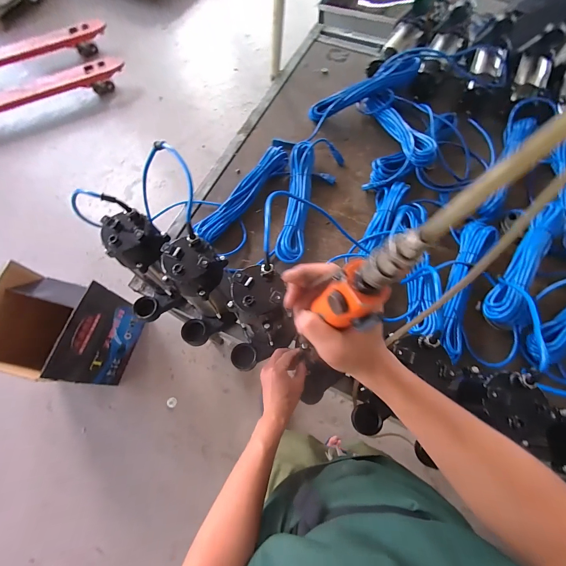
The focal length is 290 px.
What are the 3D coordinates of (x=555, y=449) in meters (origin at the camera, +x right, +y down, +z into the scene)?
(0.381, 0.232, 0.402)

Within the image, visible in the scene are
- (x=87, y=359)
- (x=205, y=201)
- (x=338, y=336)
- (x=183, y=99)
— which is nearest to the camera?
(x=338, y=336)

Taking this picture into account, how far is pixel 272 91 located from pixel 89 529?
193.5cm

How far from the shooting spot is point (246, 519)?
1.231 feet

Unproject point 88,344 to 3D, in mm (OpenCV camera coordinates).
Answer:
(-770, 242, 1141)

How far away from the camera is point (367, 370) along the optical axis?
0.902 feet

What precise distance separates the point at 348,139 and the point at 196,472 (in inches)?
57.51

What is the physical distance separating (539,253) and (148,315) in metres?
0.876

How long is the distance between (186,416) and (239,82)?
2439 millimetres

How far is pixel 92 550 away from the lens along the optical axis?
4.125 feet

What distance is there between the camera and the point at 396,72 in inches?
33.83

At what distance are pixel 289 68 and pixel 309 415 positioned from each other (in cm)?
139.8

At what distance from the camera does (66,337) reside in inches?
40.54

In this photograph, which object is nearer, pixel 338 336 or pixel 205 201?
pixel 338 336

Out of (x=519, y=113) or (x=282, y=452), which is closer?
(x=282, y=452)

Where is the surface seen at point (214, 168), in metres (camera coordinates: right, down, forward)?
(-0.204, -0.342, 0.856)

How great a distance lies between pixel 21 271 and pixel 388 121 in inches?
57.55

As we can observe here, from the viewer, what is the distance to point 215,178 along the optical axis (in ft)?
2.744

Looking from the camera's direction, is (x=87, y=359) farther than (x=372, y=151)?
Yes

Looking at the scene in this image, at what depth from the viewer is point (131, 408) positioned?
4.496ft

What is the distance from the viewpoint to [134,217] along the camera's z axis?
51.5cm

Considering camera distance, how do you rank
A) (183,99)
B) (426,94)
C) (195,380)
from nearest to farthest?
(426,94)
(195,380)
(183,99)

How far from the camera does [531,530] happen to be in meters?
0.246
